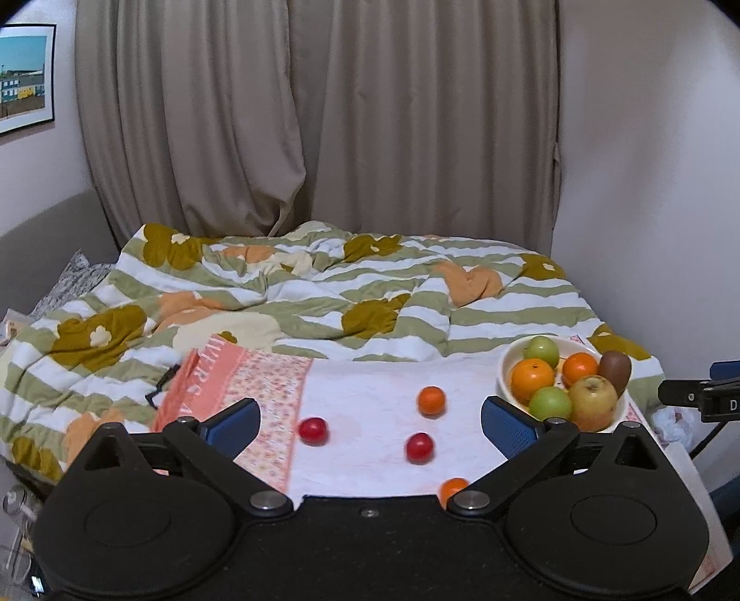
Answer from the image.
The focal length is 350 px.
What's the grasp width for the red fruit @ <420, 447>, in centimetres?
~3.1 centimetres
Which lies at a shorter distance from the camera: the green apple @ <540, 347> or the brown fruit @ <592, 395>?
the brown fruit
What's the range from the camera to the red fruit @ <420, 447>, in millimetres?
~353 millimetres
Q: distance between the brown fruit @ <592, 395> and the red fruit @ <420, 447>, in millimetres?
~218 millimetres
